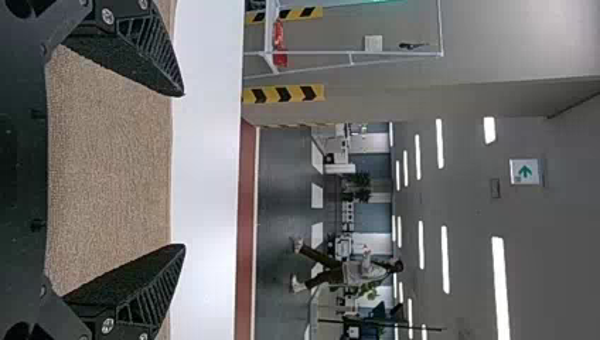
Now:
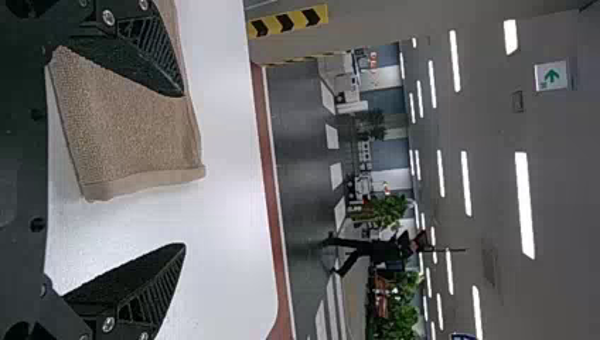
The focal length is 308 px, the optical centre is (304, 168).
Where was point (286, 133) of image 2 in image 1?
[271, 190]
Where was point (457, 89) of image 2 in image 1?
[440, 166]
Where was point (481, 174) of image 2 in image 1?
[460, 252]
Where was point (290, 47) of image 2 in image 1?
[286, 115]
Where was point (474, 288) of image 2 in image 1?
out of view
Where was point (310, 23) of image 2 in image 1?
[306, 98]
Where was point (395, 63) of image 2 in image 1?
[385, 130]
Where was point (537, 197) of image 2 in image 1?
[512, 285]
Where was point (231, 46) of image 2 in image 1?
[222, 157]
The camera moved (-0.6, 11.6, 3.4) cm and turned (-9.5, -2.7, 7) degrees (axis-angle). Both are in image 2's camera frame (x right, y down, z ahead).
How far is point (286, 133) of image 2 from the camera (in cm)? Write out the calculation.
In image 1: (271, 190)
Lens distortion: small
Corrected for the turn = (271, 190) rotated by (9.5, 2.7, -7) degrees = (285, 142)
Disparity in y = 142 - 133 = 9 px, too small to triangulate
Depth by eye ~ 378.1 cm
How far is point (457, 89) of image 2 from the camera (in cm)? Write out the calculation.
In image 1: (440, 166)
Lens distortion: small
Corrected for the turn = (440, 166) rotated by (9.5, 2.7, -7) degrees = (456, 96)
Disparity in y = 96 - 89 = 7 px, too small to triangulate
Depth by eye ~ 594.2 cm
